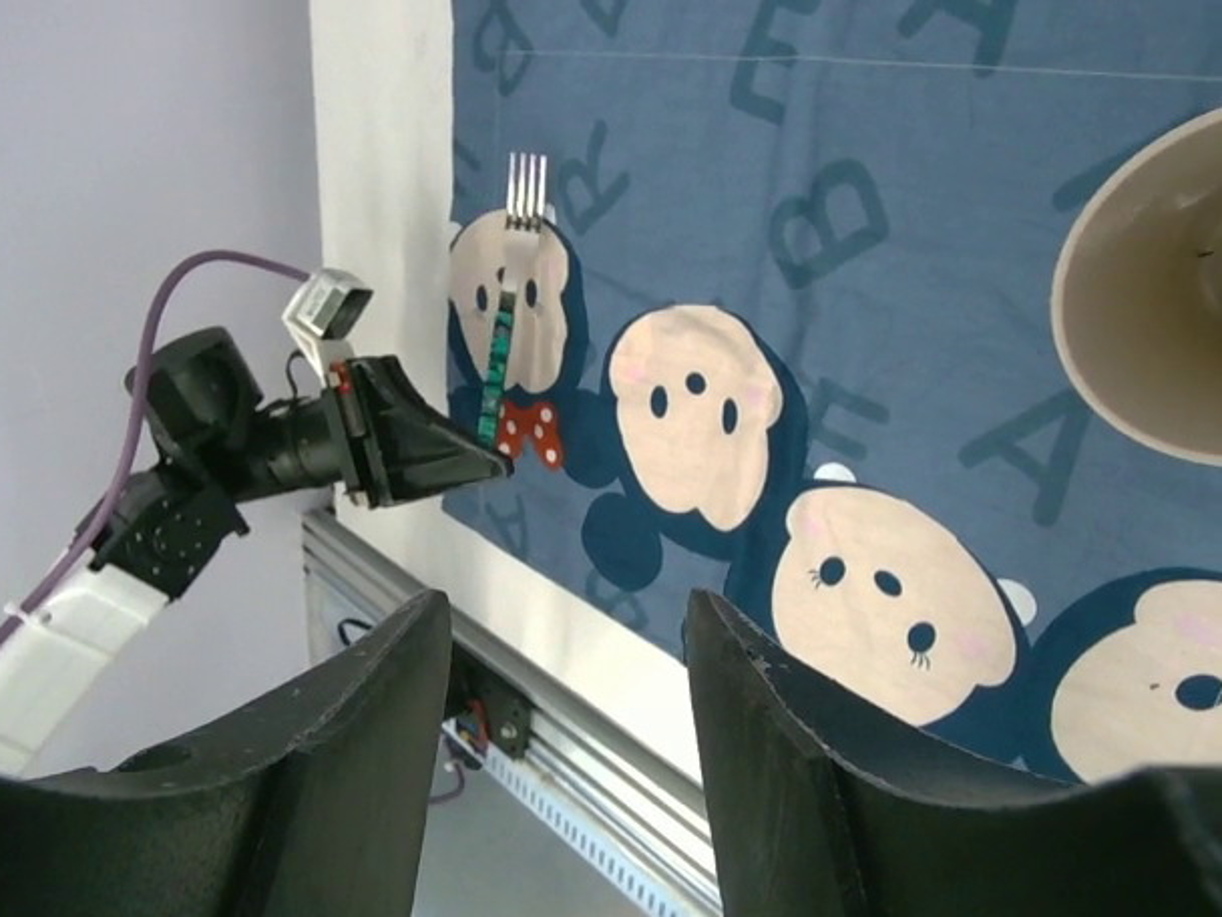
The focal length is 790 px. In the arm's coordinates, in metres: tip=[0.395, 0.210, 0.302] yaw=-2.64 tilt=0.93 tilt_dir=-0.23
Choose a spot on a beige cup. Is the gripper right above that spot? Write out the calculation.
Beige cup: pixel (1142, 270)
Where the gripper would land: (1024, 402)
Gap right in the picture ≈ 0.044 m
Gap up in the picture ≈ 0.058 m
Picture right, in the arm's axes = (cos(yaw), sin(yaw)) = (cos(-2.64), sin(-2.64)) = (-0.877, -0.481)
Picture up, in the arm's axes = (-sin(yaw), cos(yaw)) = (0.481, -0.877)
Move = gap right * picture right + gap up * picture up = 0.044 * (-0.877, -0.481) + 0.058 * (0.481, -0.877) = (-0.011, -0.072) m
Target = tip + move = (0.395, 0.210) + (-0.011, -0.072) = (0.384, 0.138) m
Length of the move = sqrt((-0.011)^2 + (-0.072)^2) = 0.073 m
Lined up (within 0.02 m)? 0.073 >= 0.02, so no
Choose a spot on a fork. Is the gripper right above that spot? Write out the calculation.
Fork: pixel (527, 179)
Where the gripper would land: (1024, 402)
Gap right in the picture ≈ -0.324 m
Gap up in the picture ≈ 0.102 m
Picture right, in the arm's axes = (cos(yaw), sin(yaw)) = (cos(-2.64), sin(-2.64)) = (-0.877, -0.481)
Picture up, in the arm's axes = (-sin(yaw), cos(yaw)) = (0.481, -0.877)
Move = gap right * picture right + gap up * picture up = -0.324 * (-0.877, -0.481) + 0.102 * (0.481, -0.877) = (0.333, 0.066) m
Target = tip + move = (0.395, 0.210) + (0.333, 0.066) = (0.728, 0.276) m
Length of the move = sqrt(0.333^2 + 0.066^2) = 0.339 m
Lined up (within 0.02 m)? 0.339 >= 0.02, so no
